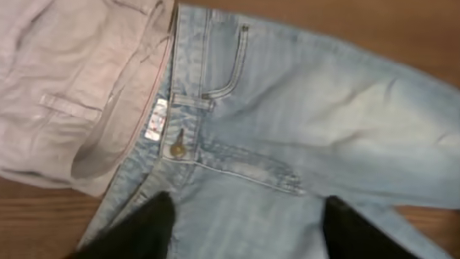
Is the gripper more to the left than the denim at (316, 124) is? yes
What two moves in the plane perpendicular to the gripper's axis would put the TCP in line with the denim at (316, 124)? 9.9 cm right; 12.8 cm down
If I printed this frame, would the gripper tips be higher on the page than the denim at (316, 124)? no
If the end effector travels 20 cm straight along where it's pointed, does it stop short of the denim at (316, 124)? yes
